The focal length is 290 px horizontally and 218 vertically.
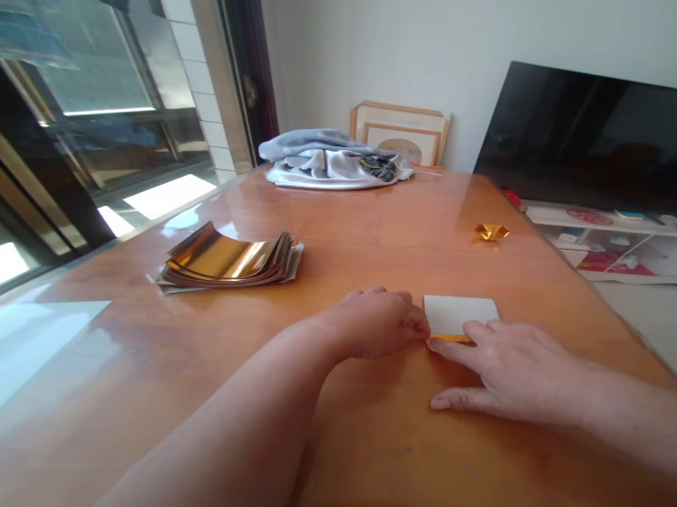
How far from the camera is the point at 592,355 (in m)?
0.30

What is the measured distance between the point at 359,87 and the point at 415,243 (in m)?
1.33

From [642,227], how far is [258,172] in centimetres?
199.6

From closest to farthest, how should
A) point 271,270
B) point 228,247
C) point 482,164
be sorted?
point 271,270
point 228,247
point 482,164

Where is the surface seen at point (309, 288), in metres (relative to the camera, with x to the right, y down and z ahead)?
(-0.037, 0.066, 0.448)

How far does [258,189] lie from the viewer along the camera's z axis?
1490mm

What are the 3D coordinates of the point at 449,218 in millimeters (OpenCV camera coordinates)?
(271, -112, 672)

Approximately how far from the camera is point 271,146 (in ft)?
3.15

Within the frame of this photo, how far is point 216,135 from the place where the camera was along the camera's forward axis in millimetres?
1434

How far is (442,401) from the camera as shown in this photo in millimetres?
268

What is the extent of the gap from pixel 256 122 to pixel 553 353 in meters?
1.48

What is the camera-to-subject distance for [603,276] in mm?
1498

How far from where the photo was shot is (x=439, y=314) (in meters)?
0.38

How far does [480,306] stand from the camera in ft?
1.26

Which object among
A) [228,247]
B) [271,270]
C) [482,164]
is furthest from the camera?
[482,164]

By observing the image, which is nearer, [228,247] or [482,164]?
[228,247]

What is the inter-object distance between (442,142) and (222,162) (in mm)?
1071

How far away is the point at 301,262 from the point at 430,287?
21.4 centimetres

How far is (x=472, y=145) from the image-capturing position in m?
1.24

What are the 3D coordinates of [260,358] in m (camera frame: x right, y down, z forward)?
(-0.052, 0.101, 0.243)

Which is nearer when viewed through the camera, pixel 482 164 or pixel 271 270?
pixel 271 270

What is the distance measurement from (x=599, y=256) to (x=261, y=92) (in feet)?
6.93
